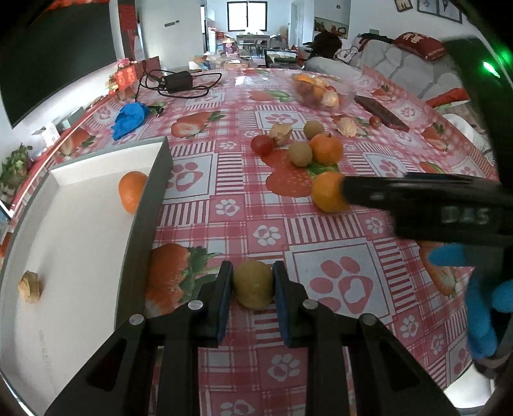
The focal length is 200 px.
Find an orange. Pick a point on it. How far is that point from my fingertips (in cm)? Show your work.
Where the fingertips would meet: at (251, 269), depth ≈ 13.1 cm
Orange: at (326, 188), depth ≈ 13.7 cm
Forward = object depth - fingertip depth = 13.7 - 13.1 = 0.6 cm
Right of the fingertips ≈ 5.6 cm
Down from the fingertips ≈ -5.7 cm
Straight-line distance = √(forward² + right² + down²) = √(0.6² + 5.6² + (-5.7)²) = 8.0 cm
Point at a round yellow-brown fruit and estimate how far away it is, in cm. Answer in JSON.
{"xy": [252, 280], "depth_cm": 10.3}
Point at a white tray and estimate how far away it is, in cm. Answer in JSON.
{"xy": [93, 223], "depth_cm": 14.6}
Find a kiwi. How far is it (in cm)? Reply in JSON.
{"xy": [312, 129], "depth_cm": 21.3}
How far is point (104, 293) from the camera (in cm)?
10.8
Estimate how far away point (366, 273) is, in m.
0.123
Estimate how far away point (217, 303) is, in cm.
7.9
